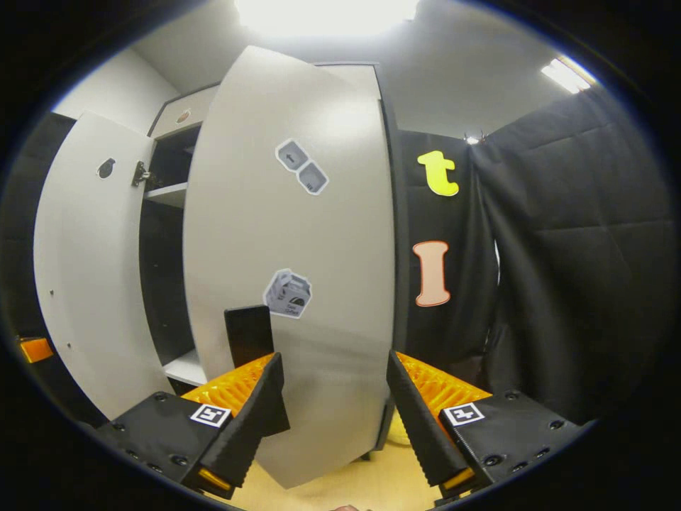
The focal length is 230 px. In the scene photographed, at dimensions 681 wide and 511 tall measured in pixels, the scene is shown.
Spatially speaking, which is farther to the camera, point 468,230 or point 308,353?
point 468,230

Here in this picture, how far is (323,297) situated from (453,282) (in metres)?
0.835

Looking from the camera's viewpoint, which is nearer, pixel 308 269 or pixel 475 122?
pixel 308 269

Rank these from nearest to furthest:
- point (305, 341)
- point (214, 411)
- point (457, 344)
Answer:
point (214, 411), point (305, 341), point (457, 344)

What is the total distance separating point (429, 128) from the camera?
0.990 m

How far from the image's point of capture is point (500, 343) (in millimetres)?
757

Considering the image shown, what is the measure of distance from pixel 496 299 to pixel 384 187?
91.0 cm

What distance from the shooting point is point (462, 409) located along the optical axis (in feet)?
0.196

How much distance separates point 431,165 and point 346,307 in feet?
3.176

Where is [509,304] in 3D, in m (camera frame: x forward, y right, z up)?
(0.765, 0.742, -0.237)

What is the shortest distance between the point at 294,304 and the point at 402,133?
110.3 cm

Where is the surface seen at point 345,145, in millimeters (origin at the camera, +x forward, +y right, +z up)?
(282, 7, 173)

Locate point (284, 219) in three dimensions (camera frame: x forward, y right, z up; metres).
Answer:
(0.257, -0.066, 0.048)

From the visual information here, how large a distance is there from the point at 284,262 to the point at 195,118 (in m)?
0.480

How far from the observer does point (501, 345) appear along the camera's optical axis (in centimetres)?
74.6

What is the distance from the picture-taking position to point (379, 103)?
11.93 inches

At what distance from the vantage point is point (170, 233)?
444 mm

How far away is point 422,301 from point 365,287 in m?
0.682

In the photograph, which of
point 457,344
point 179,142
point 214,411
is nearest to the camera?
point 214,411

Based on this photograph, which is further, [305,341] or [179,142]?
[179,142]

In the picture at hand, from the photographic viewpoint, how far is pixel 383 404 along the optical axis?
0.293 m

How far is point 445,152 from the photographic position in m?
0.968

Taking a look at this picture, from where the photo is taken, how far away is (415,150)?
0.942 meters
